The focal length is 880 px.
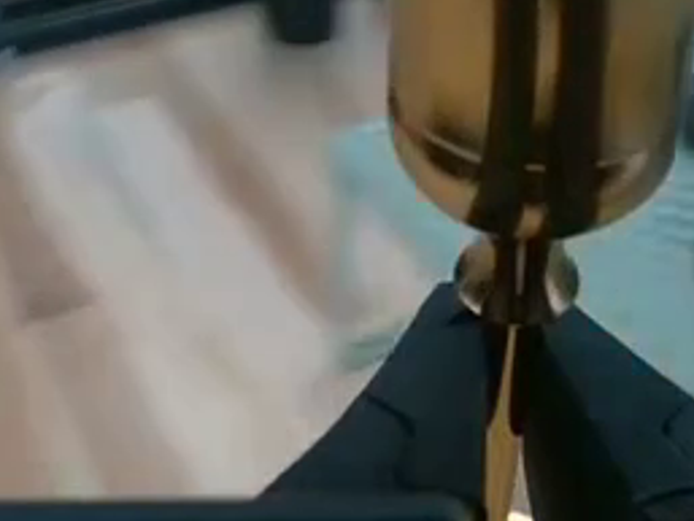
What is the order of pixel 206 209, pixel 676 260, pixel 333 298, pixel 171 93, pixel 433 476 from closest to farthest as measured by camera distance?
pixel 433 476
pixel 676 260
pixel 333 298
pixel 206 209
pixel 171 93

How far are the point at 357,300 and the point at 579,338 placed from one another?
0.387 m

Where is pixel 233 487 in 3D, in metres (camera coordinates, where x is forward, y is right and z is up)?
(0.394, -0.048, -0.097)

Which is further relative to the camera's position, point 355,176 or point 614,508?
point 355,176

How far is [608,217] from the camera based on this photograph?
83 millimetres

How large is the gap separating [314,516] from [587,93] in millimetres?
49

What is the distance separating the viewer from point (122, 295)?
483mm

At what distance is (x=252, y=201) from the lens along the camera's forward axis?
54.0 centimetres

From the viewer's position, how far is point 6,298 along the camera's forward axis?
1.585ft

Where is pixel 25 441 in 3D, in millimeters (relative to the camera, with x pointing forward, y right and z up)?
(416, -143, -80)

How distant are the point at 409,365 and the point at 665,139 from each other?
32 millimetres

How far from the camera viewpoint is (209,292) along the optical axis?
483 mm

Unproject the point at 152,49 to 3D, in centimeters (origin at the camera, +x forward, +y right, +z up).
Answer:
(67.8, -14.9, 16.3)

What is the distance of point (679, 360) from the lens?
267 millimetres

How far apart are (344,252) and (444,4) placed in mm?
429

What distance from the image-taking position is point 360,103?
618mm

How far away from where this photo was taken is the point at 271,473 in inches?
15.72

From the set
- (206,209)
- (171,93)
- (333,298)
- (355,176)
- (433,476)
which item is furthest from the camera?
(171,93)

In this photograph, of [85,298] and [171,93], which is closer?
[85,298]

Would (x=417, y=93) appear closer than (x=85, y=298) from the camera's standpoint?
Yes

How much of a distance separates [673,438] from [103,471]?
36.7cm

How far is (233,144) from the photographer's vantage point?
0.584 m
